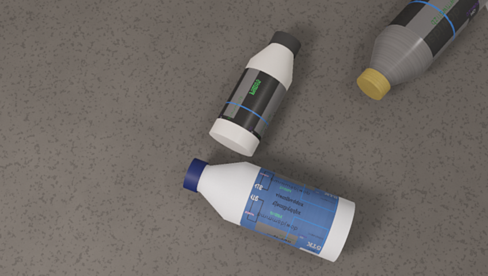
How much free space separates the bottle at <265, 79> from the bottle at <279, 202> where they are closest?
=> 0.009 m
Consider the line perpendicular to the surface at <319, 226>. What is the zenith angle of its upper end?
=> 12°
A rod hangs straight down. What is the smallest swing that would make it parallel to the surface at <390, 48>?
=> 53°
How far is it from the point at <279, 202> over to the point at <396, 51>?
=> 0.179 m
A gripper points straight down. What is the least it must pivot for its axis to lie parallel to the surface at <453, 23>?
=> 50°
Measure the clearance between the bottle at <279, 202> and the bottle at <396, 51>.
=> 0.104 m
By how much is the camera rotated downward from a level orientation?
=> 77°
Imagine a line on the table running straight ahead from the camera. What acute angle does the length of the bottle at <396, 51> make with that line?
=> 48°
